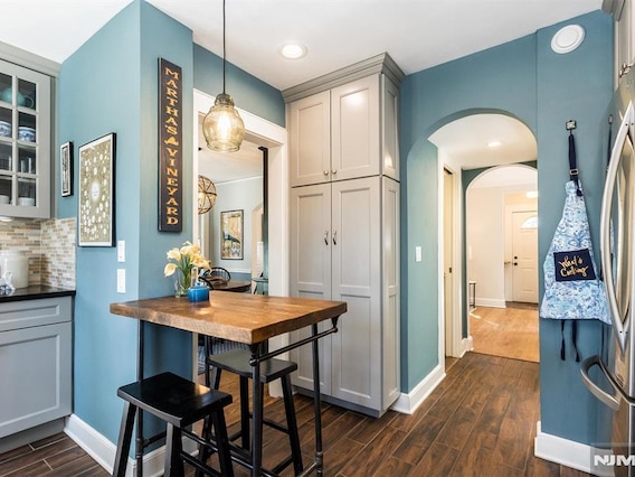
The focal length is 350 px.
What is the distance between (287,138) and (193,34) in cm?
104

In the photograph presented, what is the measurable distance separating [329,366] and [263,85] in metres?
2.24

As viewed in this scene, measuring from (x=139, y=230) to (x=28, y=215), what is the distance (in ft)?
3.99

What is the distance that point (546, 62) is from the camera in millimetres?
2113

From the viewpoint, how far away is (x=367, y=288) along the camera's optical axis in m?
2.50

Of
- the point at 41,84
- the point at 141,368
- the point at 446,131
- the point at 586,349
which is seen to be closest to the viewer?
the point at 141,368

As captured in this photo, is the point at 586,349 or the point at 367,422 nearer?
the point at 586,349

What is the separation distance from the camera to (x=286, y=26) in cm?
205

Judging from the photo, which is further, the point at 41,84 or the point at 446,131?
the point at 446,131

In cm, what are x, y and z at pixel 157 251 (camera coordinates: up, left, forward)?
(-7, 87, 183)

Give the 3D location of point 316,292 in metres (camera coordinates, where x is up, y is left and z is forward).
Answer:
(-0.43, 0.01, 2.73)

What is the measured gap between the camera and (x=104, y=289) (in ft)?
6.47

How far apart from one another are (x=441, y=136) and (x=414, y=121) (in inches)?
34.7

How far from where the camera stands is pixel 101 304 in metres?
2.00

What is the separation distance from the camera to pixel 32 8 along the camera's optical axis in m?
1.86

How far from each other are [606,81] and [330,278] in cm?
201

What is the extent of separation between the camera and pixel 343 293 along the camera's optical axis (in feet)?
8.55

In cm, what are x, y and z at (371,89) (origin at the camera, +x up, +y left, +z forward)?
(106, -38, 247)

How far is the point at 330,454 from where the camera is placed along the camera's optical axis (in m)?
2.07

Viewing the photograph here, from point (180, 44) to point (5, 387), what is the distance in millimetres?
2263

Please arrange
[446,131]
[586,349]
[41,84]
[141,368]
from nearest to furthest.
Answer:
[141,368]
[586,349]
[41,84]
[446,131]

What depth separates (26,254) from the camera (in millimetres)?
2521

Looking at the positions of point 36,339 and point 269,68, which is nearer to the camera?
point 36,339
